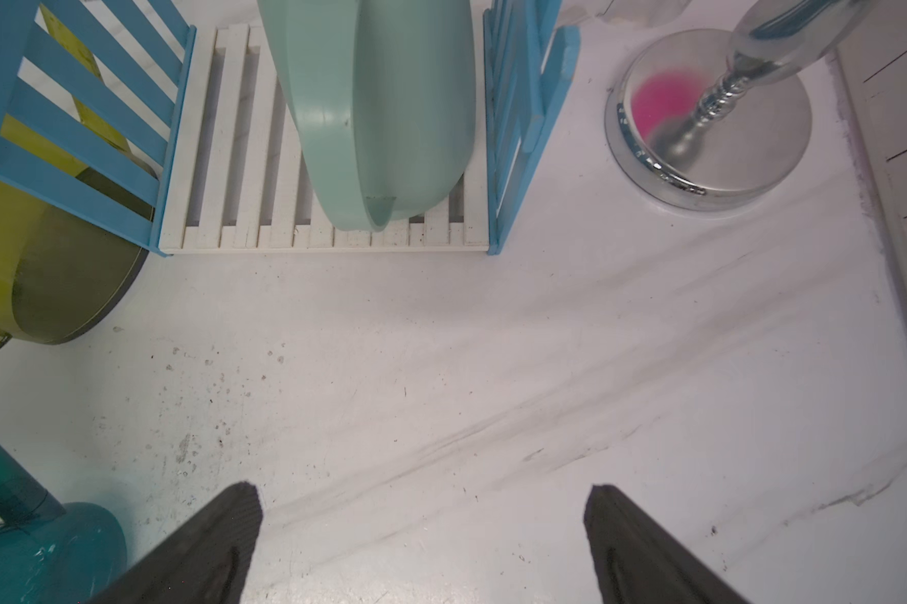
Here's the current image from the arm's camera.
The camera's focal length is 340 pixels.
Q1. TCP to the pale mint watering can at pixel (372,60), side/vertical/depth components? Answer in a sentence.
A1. Using the gripper's own axes, the move from the fingertips to the pale mint watering can at pixel (372,60) is 1.0 inches left, 4.3 inches up and 4.4 inches forward.

